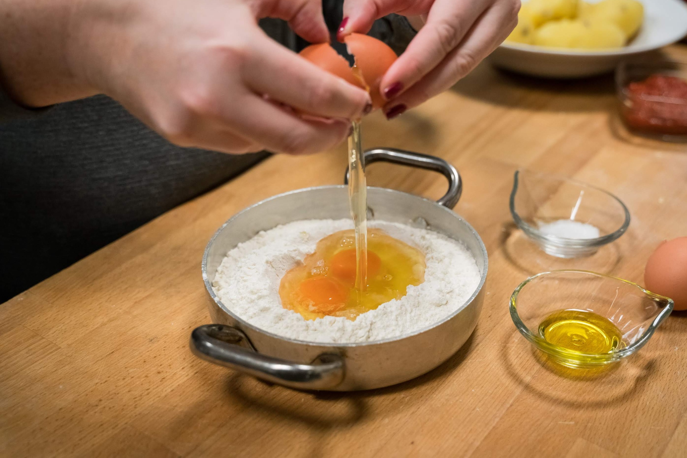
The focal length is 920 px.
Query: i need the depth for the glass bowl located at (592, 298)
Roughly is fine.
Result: 60 centimetres
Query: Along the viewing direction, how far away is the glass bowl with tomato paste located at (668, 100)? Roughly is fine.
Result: 83 centimetres
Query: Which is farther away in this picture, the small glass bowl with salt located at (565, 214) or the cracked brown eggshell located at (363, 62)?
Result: The small glass bowl with salt
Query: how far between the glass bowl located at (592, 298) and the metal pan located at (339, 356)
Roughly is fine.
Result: 18 centimetres
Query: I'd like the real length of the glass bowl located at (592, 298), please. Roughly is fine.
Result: 10 centimetres
